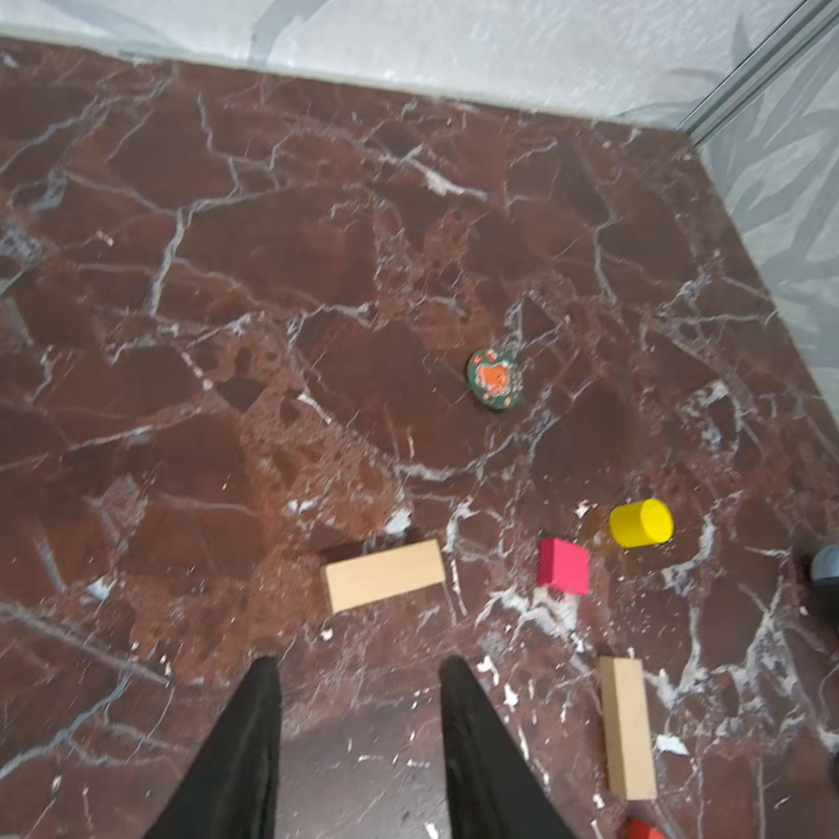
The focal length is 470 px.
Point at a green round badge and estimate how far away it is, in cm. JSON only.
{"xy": [492, 371], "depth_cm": 37.2}
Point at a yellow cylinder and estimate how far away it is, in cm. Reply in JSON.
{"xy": [642, 522], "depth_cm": 34.7}
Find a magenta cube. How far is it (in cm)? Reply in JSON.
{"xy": [562, 572], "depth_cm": 32.7}
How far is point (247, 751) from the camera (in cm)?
7.0
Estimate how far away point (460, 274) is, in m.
0.404
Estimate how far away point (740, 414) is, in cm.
47.6
